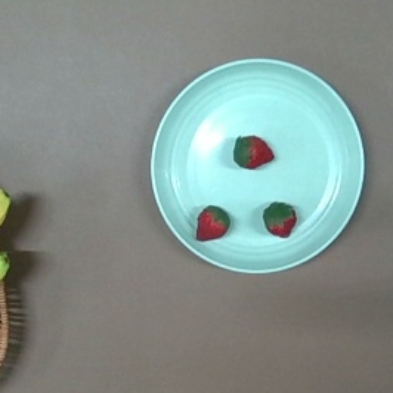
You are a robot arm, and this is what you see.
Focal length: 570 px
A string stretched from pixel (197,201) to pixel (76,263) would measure 142 mm.
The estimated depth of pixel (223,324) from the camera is 577 mm.
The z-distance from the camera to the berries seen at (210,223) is 542 mm.
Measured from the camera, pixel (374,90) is 546 mm away.
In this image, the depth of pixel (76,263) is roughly 588 mm.
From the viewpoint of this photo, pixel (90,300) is 590 mm away.
